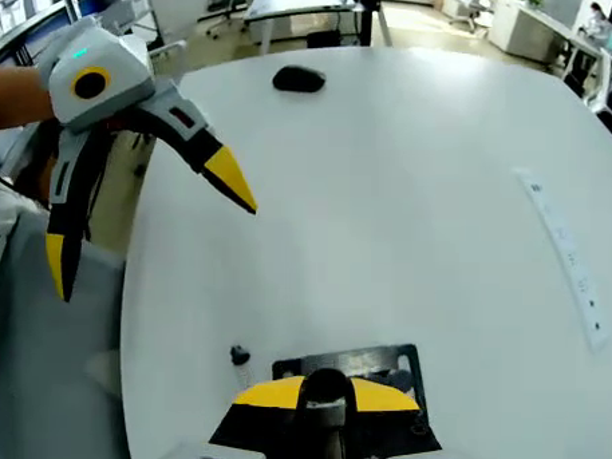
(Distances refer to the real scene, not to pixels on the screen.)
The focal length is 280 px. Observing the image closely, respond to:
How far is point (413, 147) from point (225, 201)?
0.27 m

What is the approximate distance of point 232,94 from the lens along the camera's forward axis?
0.49m

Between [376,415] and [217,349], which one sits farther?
[217,349]

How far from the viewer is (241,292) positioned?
11.26 inches

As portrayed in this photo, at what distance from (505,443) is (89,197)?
44.6cm

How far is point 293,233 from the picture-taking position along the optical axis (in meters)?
0.32

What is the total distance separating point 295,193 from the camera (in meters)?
0.35

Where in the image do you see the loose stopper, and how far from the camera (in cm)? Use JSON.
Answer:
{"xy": [237, 356], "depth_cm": 23.8}

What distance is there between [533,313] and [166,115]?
1.356 feet

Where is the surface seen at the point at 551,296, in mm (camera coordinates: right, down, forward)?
(305, 79, 250)

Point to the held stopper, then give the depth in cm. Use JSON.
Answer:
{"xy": [327, 390], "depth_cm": 10.7}

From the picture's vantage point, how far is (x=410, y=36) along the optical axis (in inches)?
97.10

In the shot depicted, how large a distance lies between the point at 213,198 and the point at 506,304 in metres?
0.38

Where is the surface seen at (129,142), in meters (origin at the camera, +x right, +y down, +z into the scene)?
(-1.224, -0.617, 1.633)

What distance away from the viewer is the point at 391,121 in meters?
0.42

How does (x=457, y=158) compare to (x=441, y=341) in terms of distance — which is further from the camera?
(x=457, y=158)

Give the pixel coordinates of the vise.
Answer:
[401,361]

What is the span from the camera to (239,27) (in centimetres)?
275.4

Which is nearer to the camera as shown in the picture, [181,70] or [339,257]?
[339,257]

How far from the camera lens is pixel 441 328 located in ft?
0.82
